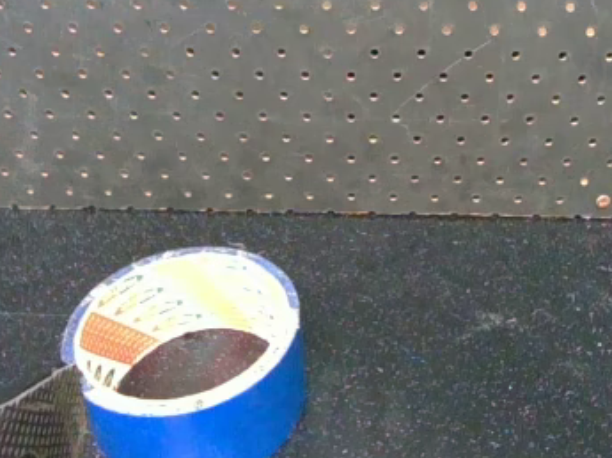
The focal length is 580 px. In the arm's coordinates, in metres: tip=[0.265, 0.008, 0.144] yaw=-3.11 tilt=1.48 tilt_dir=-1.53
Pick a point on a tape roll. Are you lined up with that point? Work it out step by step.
Tape roll: pixel (188, 375)
Where the gripper would land, going straight down: below the picture
Offset right in the picture ≈ -0.079 m
Offset up in the picture ≈ 0.108 m
Picture right, in the arm's axes = (cos(yaw), sin(yaw)) = (cos(-3.11), sin(-3.11)) = (-1.000, -0.032)
Picture up, in the arm's axes = (-sin(yaw), cos(yaw)) = (0.032, -1.000)
Move = offset right * picture right + offset up * picture up = -0.079 * (-1.000, -0.032) + 0.108 * (0.032, -1.000) = (0.082, -0.105) m
Goal = tip + move = (0.265, 0.008) + (0.082, -0.105) = (0.347, -0.097) m
Distance to move = sqrt(0.082^2 + (-0.105)^2) = 0.133 m
Lined up (within 0.02 m)? 0.133 >= 0.02, so no
